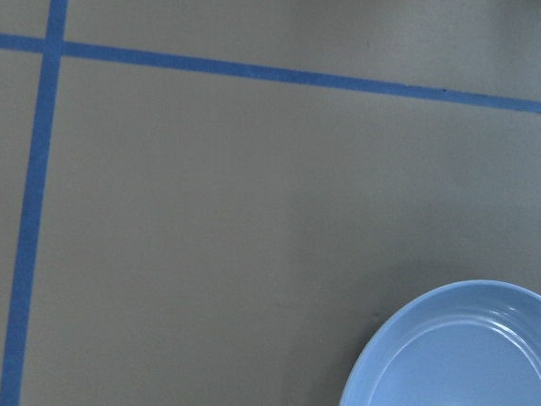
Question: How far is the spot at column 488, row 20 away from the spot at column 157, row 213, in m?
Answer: Close to 0.294 m.

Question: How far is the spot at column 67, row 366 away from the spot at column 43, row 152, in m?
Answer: Close to 0.119 m.

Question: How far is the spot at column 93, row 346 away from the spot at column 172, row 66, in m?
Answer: Close to 0.172 m.

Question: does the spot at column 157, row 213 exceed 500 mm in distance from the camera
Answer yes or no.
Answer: No.

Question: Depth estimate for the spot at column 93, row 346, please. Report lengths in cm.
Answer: About 24.2 cm.

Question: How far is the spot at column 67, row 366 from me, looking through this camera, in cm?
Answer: Roughly 23.8 cm from the viewpoint.

